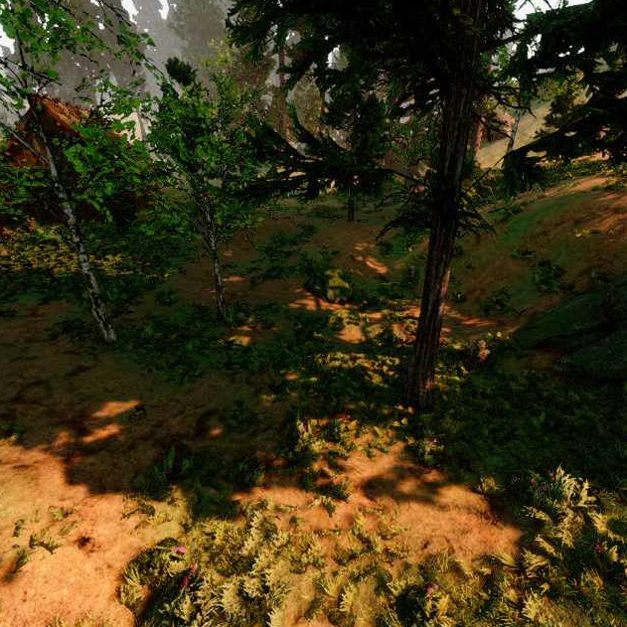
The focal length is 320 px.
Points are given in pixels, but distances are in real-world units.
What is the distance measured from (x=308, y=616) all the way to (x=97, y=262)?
52.0ft

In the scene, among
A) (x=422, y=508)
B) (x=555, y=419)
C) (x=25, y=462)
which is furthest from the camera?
(x=555, y=419)

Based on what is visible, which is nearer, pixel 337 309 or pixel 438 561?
pixel 438 561

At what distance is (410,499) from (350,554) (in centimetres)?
127

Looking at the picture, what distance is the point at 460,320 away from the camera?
10.8 meters

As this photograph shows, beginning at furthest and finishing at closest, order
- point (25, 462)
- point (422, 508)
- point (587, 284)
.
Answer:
point (587, 284) > point (25, 462) > point (422, 508)

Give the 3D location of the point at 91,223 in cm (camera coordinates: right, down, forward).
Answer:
(-1601, -653, 2304)

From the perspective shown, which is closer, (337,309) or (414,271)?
(337,309)

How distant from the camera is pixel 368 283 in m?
13.7

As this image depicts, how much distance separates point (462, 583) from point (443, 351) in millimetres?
6069

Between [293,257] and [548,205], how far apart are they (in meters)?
10.1

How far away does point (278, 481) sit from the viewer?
17.0 feet

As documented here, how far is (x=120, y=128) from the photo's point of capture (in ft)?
21.5

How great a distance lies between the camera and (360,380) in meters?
7.80

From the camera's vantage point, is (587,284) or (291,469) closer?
(291,469)

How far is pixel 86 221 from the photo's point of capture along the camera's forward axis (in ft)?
80.2

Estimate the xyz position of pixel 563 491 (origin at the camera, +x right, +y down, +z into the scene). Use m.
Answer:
(3.22, 2.28, 4.07)

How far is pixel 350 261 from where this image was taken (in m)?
14.6

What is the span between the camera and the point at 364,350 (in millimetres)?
8988

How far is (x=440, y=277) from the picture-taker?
18.8 ft

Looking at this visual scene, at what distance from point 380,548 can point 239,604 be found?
1.77 meters

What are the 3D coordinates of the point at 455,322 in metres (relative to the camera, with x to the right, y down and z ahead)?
(4.80, 0.31, 10.70)

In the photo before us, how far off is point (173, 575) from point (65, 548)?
146 cm
